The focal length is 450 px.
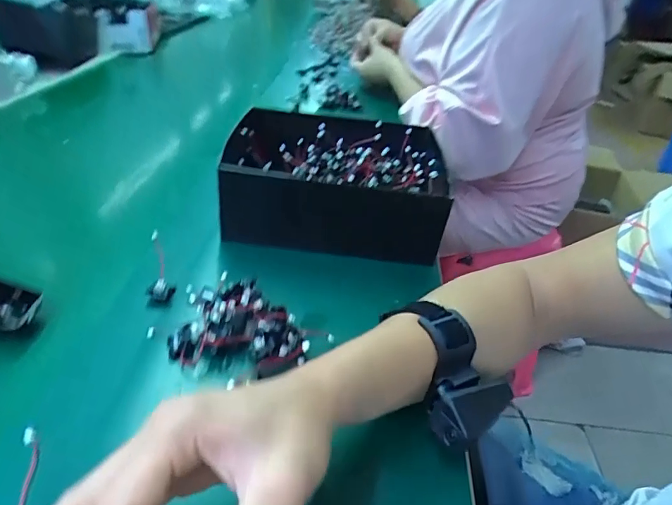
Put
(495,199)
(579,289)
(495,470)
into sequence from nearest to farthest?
(579,289) < (495,470) < (495,199)

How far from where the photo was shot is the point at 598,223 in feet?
4.47

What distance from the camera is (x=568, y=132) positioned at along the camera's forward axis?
0.84 metres

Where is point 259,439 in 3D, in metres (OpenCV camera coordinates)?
(-0.034, 0.084, 0.202)

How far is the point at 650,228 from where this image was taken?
0.923 feet

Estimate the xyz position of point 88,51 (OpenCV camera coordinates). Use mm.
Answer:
(-658, -535, 1198)

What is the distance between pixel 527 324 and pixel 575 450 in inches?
41.19

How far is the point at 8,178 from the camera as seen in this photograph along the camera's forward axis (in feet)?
3.47

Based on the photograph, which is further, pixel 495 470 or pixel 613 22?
pixel 613 22

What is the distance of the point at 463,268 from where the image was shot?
100.8 centimetres

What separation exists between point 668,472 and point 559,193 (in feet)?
2.74

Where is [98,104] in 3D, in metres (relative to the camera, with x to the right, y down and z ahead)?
(-0.628, -0.392, 1.190)

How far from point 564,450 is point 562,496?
922mm

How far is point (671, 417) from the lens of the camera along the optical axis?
3.759 ft

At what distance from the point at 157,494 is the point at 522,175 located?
0.82 metres

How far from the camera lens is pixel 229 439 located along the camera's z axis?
19.8cm

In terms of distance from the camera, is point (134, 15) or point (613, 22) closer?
point (613, 22)

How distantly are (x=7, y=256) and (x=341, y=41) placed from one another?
114.0cm

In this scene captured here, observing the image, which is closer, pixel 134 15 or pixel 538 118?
pixel 538 118

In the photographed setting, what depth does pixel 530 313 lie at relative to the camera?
1.204 feet

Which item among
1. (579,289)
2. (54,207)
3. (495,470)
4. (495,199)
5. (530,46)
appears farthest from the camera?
(54,207)

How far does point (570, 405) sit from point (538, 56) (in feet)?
2.95

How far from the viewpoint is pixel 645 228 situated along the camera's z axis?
0.28 metres
